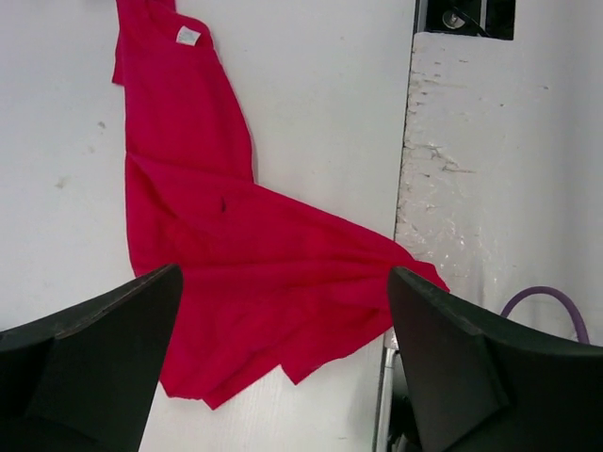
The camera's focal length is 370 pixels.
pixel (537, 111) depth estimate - 45.3 cm
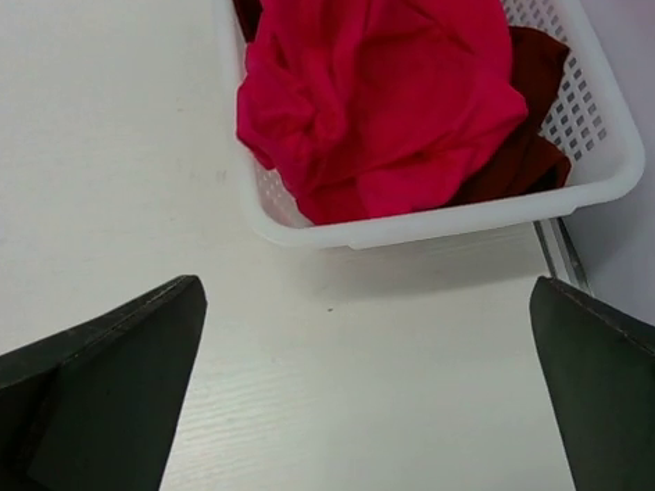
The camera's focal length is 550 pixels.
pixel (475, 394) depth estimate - 38.6 cm
